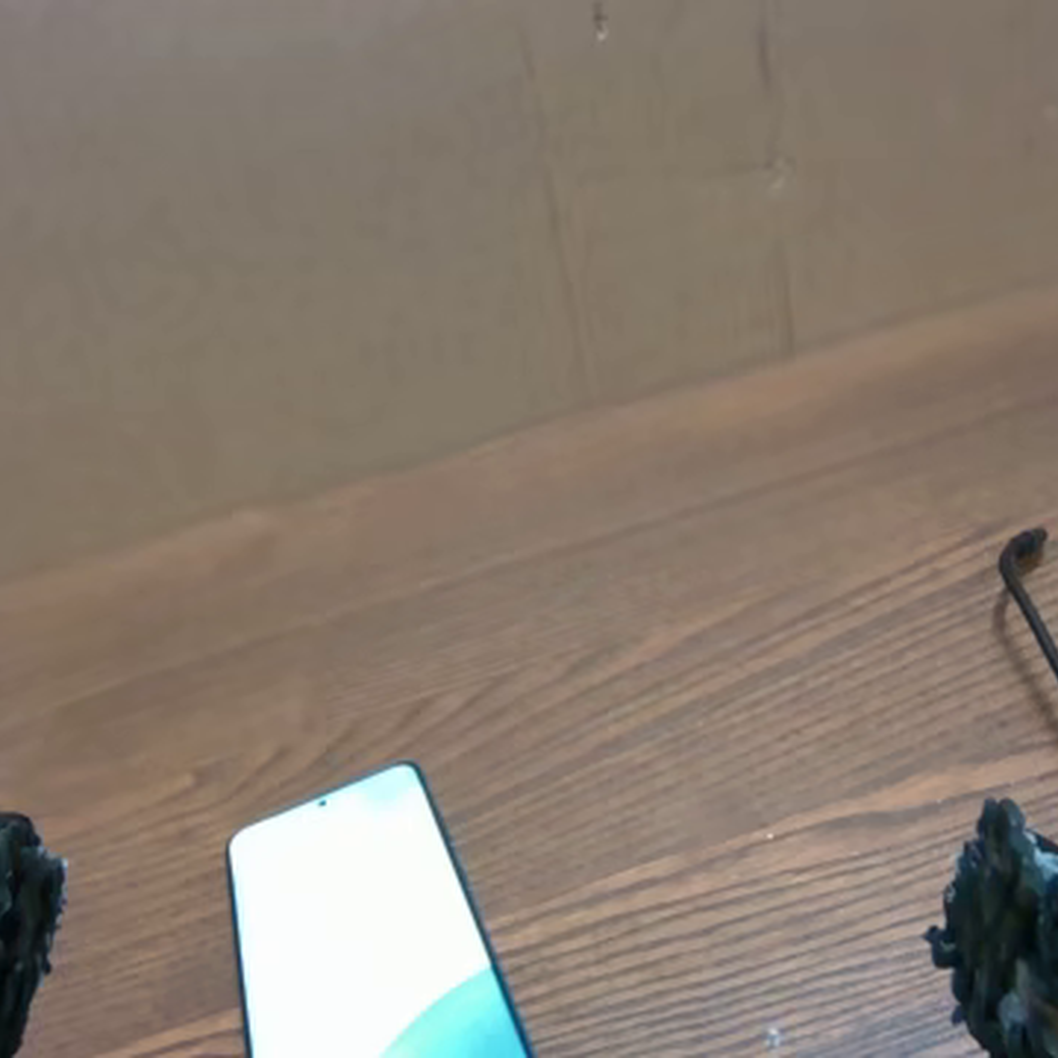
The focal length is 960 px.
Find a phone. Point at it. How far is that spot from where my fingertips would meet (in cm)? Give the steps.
Where the fingertips would meet: pixel (507, 869), depth ≈ 9.5 cm
Phone: pixel (374, 983), depth ≈ 27.6 cm
Forward = object depth - fingertip depth = 27.6 - 9.5 = 18.1 cm
Right of the fingertips ≈ -4.0 cm
Down from the fingertips ≈ 9.8 cm
Straight-line distance = √(forward² + right² + down²) = √(18.1² + (-4.0)² + 9.8²) = 21.0 cm
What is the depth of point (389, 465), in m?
0.623
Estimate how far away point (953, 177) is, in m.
0.627
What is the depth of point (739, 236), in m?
0.614
